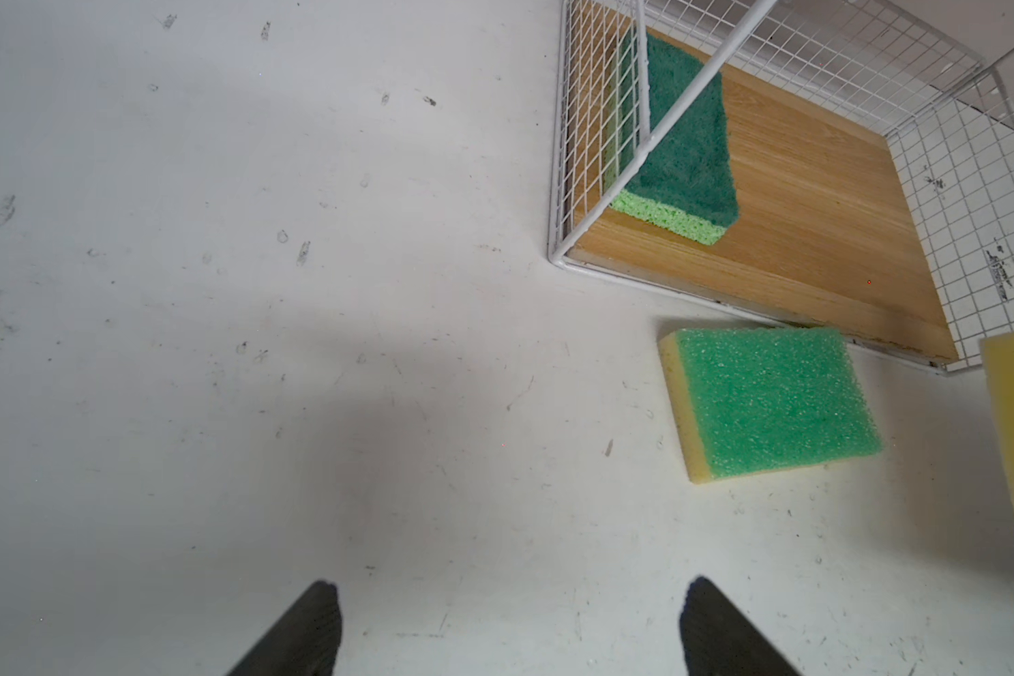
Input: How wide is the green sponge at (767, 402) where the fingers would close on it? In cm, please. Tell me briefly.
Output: Approximately 6.7 cm.
